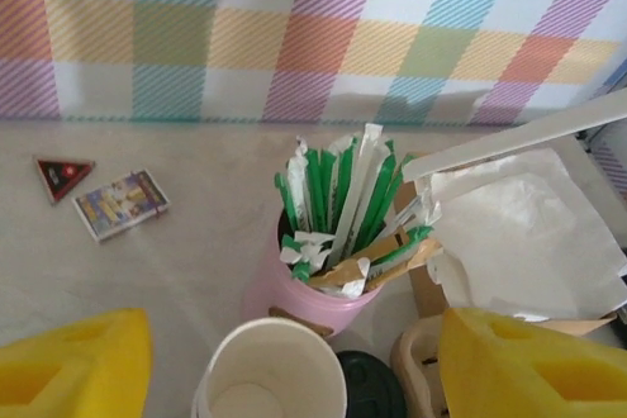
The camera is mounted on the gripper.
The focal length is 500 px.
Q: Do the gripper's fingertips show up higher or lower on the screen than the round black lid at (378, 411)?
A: higher
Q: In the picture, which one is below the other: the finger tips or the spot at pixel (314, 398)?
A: the spot at pixel (314, 398)
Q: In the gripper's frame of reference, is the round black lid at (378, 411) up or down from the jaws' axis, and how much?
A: down 30.5 cm
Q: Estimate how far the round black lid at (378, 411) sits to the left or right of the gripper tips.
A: right 7.3 cm
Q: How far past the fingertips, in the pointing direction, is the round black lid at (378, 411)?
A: 20.5 cm
